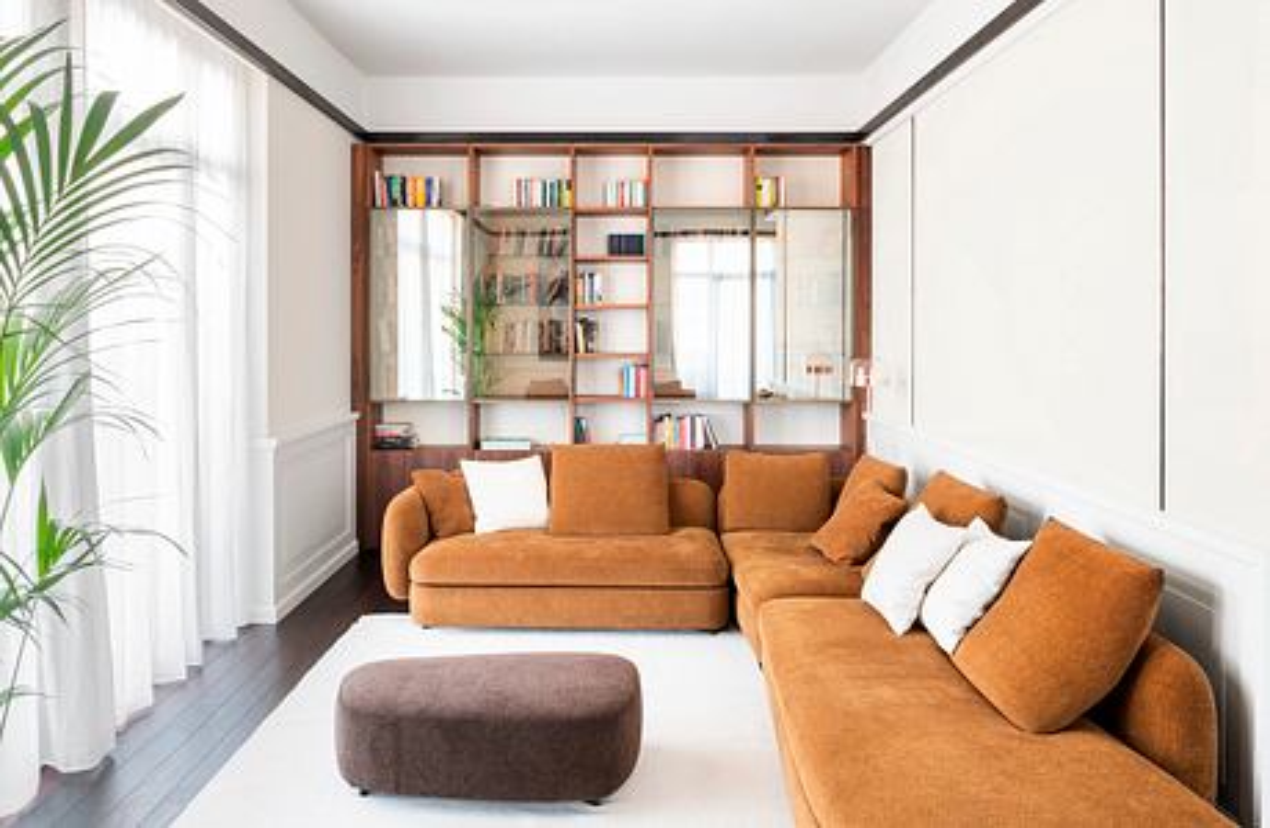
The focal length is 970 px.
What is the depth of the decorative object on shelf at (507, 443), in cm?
644.5
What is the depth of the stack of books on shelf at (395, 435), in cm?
644.9
